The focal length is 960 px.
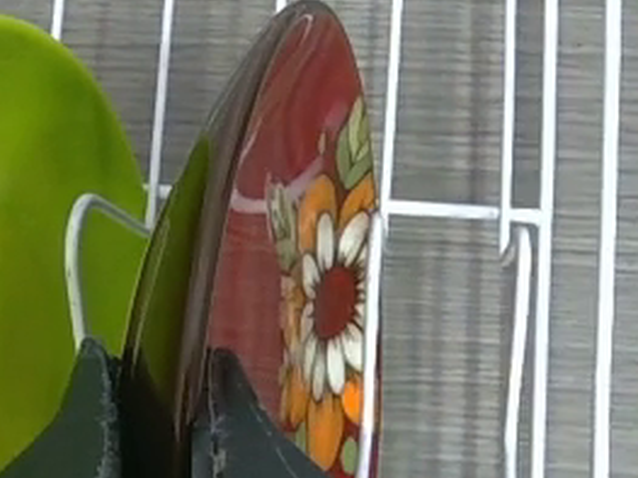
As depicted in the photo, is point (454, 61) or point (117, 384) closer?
point (117, 384)

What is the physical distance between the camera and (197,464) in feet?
0.315

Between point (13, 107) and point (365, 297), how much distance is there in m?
0.105

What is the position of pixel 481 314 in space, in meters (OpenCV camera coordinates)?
(0.044, 0.021, 0.269)

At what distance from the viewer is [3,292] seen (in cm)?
18.5

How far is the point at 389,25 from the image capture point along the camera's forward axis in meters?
0.278

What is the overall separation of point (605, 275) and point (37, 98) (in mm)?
164

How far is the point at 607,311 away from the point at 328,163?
11.3cm

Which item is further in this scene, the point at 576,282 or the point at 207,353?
the point at 576,282

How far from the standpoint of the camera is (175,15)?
27.3 centimetres

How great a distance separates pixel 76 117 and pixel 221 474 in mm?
131

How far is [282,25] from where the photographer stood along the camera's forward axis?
6.01 inches

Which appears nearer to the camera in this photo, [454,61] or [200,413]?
[200,413]

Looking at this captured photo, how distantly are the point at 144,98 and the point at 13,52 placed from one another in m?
0.091

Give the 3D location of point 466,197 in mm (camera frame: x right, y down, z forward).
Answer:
(40, -11, 273)

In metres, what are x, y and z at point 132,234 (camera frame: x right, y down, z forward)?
(-0.046, -0.001, 0.228)

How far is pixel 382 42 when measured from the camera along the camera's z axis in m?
0.277

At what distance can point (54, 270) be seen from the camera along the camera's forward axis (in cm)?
20.2

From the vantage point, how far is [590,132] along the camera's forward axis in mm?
279

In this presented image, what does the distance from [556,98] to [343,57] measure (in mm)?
114

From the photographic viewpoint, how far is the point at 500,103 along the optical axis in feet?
0.913
